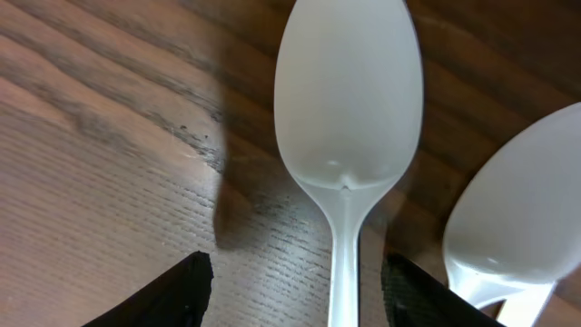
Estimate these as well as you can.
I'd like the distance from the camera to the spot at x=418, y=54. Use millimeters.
Approximately 69 mm.
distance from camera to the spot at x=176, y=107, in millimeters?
84 mm.
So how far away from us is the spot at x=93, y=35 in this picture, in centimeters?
It's about 7.8 cm away.
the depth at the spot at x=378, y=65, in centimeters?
The depth is 7.0 cm.
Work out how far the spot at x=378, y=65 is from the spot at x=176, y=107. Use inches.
Around 2.2 in.
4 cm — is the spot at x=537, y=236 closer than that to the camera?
No.
